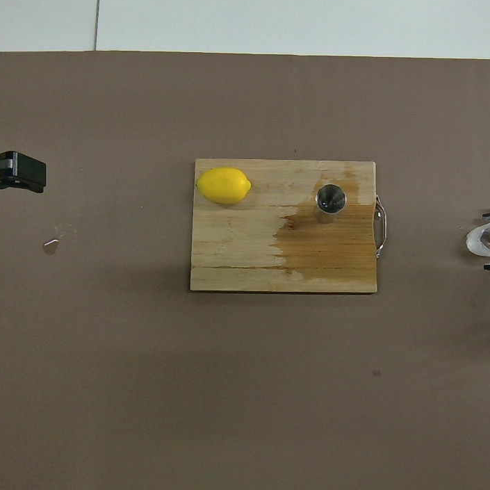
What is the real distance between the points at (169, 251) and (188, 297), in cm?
9.2
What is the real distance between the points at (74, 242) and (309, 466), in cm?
57.9
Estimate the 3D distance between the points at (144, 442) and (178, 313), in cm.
22.6
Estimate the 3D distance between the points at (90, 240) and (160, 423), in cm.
35.2
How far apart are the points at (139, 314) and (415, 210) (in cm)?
54.2
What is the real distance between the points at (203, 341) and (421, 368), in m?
0.39
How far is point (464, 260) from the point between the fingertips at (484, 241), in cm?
5.0
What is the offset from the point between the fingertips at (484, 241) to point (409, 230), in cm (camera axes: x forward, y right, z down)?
2.2, -13.1, -2.1
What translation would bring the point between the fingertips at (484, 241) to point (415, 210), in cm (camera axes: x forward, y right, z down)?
2.6, -11.8, -5.8
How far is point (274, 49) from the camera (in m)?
0.93
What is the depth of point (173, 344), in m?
0.85
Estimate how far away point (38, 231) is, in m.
0.87
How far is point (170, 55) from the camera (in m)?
0.93
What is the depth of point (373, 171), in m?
0.89
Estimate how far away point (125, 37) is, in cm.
93.5
